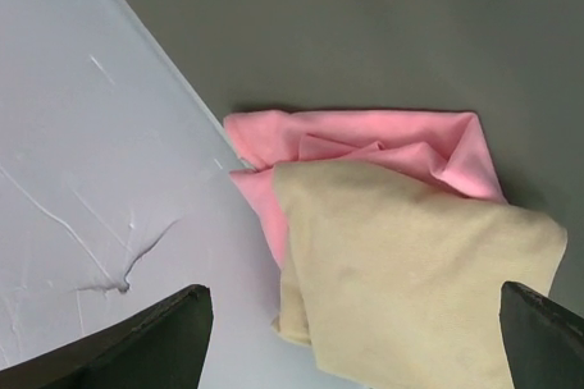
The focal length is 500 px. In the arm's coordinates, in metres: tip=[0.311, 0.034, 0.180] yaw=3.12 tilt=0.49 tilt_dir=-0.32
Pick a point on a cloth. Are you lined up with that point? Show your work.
Cloth: pixel (398, 265)
Where the gripper would land: (500, 77)
Offset right in the picture ~ -0.026 m
Offset up in the picture ~ -0.097 m
Picture right, in the arm's axes = (cos(yaw), sin(yaw)) = (cos(3.12), sin(3.12)) = (-1.000, 0.022)
Picture up, in the arm's axes = (-sin(yaw), cos(yaw)) = (-0.022, -1.000)
Move = offset right * picture right + offset up * picture up = -0.026 * (-1.000, 0.022) + (-0.097) * (-0.022, -1.000) = (0.028, 0.096) m
New position = tip + move = (0.311, 0.034) + (0.028, 0.096) = (0.339, 0.130) m
Length of the move = sqrt(0.028**2 + 0.096**2) = 0.100 m
Lined up (within 0.02 m)? 0.100 >= 0.02, so no
